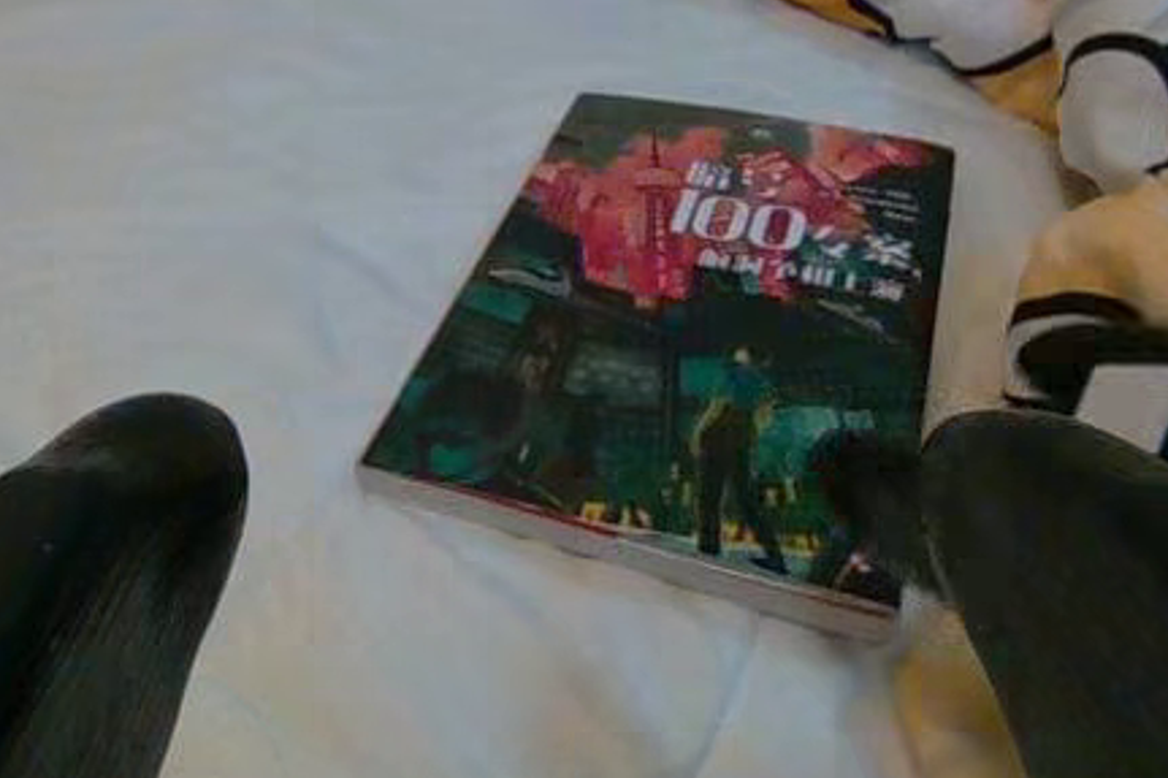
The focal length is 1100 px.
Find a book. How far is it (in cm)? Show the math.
Position in the image: (678, 345)
Edge pixels: (448, 312), (924, 388)
Span in the image = √((924 − 448)² + (388 − 312)²) = 482 px
True span ≈ 14.0 cm
Distance = focal length × true span / span in the image = 1100 × 14.0 / 482 = 32.0 cm
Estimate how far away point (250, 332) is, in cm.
34.6
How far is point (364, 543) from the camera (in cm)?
29.0
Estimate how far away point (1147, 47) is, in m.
0.325
